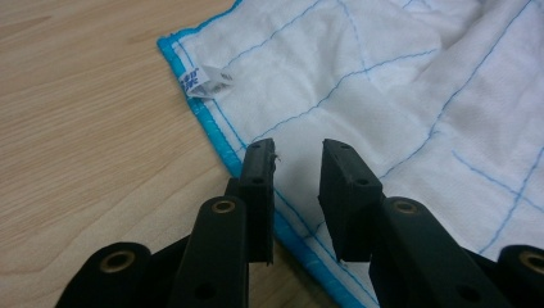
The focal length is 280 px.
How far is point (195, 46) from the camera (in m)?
0.16
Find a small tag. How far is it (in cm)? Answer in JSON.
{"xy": [207, 80], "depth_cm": 13.9}
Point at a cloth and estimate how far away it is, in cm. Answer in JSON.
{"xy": [404, 78], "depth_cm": 14.5}
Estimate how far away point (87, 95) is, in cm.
14.6
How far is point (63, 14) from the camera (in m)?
0.18
